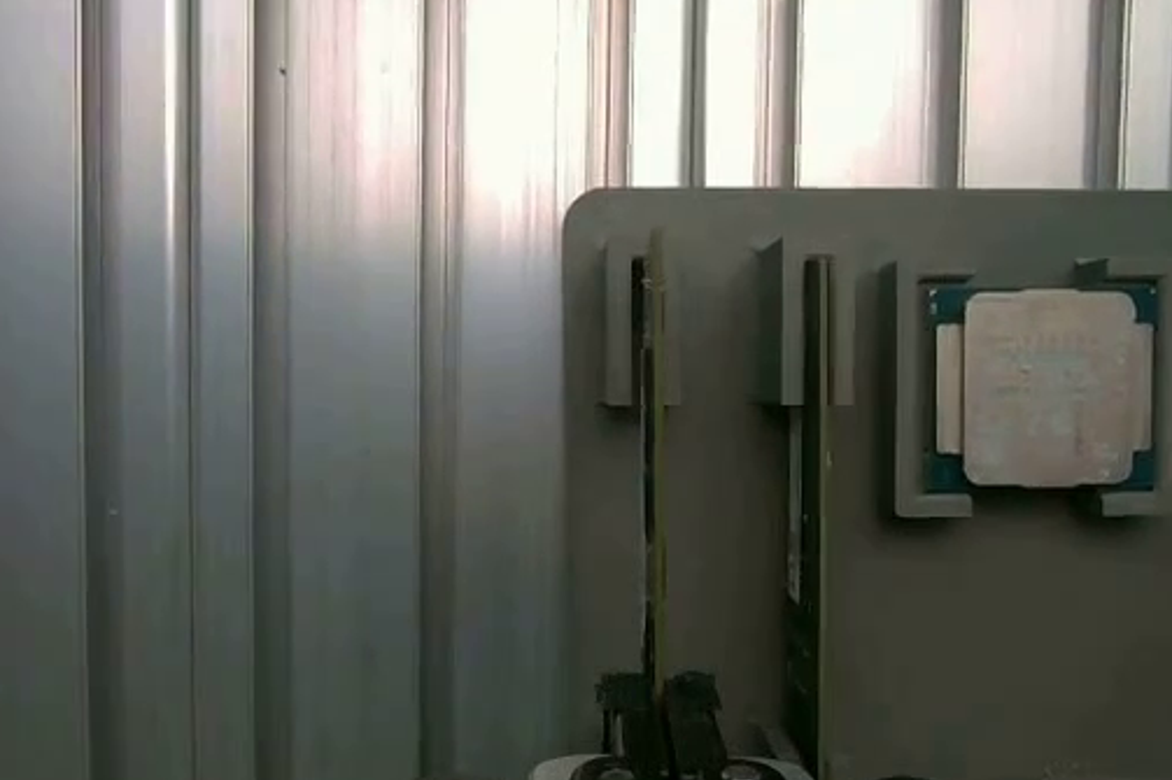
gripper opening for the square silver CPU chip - 1.7 in
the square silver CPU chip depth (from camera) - 7.8 in
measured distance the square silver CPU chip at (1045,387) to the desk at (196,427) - 7.6 in
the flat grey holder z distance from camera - 8.5 in
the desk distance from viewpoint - 8.6 in
